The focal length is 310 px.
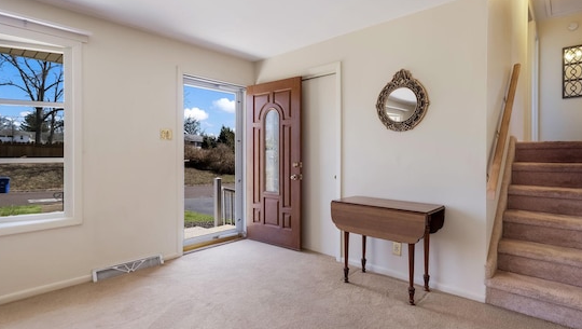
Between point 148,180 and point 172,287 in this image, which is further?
point 148,180

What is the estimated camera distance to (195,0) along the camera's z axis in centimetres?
255

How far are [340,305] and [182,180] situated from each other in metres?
2.12

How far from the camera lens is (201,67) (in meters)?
3.66

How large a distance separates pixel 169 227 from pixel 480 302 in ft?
9.60

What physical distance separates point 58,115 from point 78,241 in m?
1.08

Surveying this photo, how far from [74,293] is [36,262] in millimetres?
390

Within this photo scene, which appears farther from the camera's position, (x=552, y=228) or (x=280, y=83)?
(x=280, y=83)

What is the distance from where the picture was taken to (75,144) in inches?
109

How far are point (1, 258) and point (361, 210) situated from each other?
2.73 metres

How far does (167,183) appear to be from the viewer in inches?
132

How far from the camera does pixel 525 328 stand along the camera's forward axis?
1861 millimetres

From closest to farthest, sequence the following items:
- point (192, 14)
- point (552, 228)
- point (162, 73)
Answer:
point (552, 228)
point (192, 14)
point (162, 73)

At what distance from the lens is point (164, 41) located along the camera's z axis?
334cm

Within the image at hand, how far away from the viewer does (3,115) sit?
265 centimetres

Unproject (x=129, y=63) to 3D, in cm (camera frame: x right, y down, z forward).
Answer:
(-151, -95, 309)

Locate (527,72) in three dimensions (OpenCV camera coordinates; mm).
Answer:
(3226, -1248, 4104)

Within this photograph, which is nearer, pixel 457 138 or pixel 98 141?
pixel 457 138

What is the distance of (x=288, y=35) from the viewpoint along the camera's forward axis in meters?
3.25

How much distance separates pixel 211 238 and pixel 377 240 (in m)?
2.11

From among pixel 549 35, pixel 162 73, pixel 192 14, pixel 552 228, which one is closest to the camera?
pixel 552 228

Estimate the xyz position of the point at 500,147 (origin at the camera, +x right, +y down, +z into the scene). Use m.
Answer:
(1.64, -0.13, 2.35)

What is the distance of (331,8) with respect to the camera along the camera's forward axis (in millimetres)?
2633
